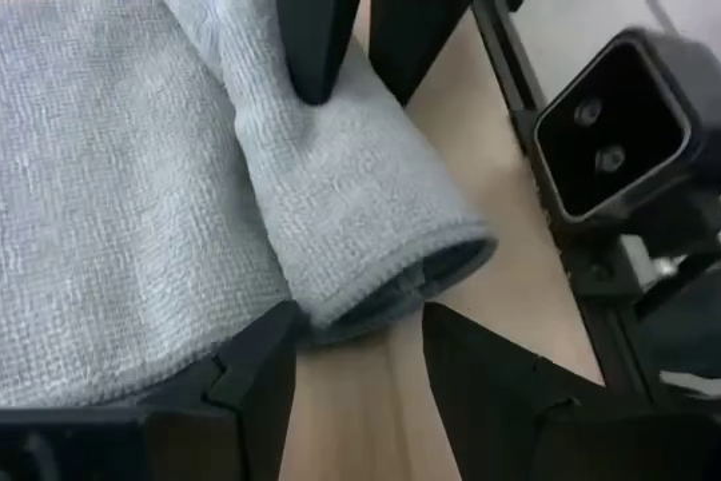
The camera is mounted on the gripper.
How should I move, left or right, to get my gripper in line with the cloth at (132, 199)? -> Left.
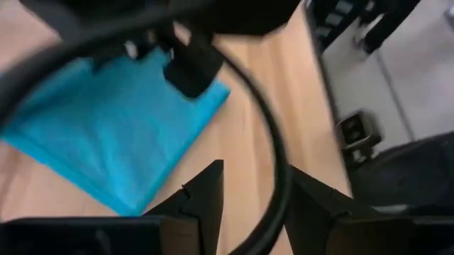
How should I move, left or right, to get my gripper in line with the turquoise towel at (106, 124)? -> Left.
